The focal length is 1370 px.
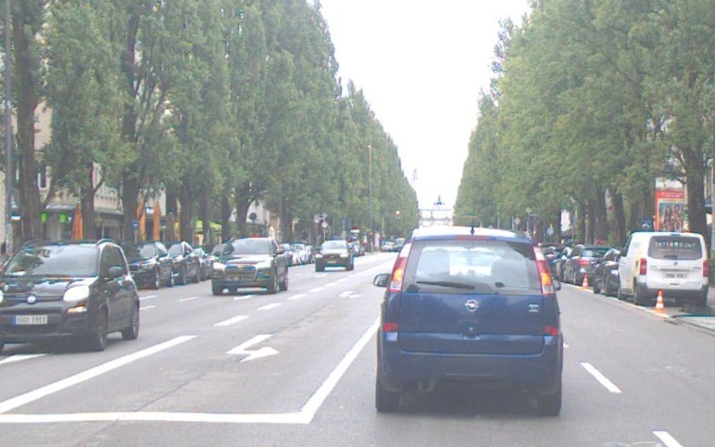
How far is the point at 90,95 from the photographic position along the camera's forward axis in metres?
55.8

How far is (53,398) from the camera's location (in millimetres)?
13541

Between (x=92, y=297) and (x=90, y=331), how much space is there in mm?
488

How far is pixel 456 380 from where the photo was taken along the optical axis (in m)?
11.3

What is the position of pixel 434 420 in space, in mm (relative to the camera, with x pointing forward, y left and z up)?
(11820, -660, -1622)

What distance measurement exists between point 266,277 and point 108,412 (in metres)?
28.8

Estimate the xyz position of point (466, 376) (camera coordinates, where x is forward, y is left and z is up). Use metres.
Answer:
(11.29, -0.90, -1.20)

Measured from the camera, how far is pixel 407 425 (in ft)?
37.7

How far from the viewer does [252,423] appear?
38.0ft

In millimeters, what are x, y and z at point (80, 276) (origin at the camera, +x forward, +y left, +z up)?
(20002, 3927, -726)

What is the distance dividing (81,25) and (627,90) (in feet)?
74.4

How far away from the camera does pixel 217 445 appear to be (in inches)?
406

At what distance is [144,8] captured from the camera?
7353 centimetres

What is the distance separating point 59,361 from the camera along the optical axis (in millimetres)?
18311

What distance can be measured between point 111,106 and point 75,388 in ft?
161

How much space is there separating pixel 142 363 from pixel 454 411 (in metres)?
6.87

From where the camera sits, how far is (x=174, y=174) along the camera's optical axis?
75017mm
